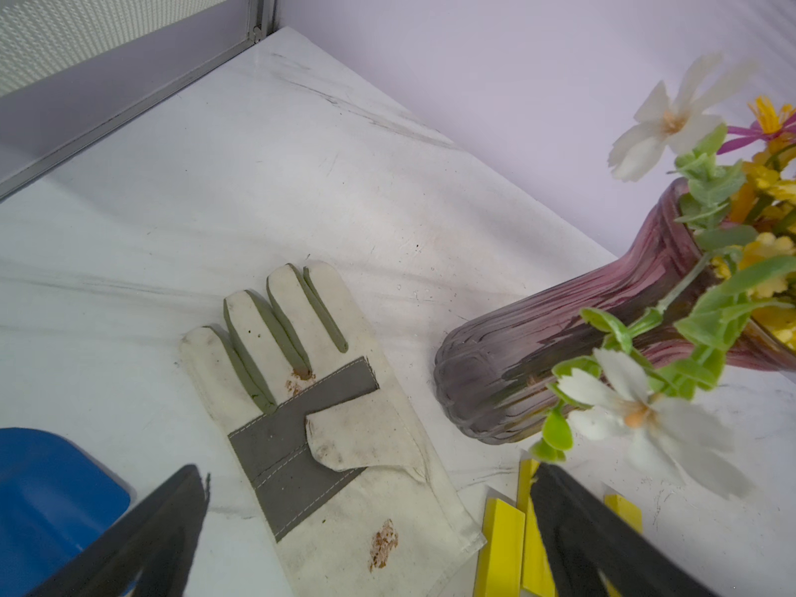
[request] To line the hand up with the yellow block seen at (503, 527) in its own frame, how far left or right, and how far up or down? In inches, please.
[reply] right: 4.1, down: 7.5
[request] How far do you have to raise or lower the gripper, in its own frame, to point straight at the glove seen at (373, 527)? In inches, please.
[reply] down: 6.5
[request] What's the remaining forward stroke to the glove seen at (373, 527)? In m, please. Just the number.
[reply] 0.085
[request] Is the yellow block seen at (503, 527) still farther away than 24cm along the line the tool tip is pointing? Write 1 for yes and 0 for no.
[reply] 0
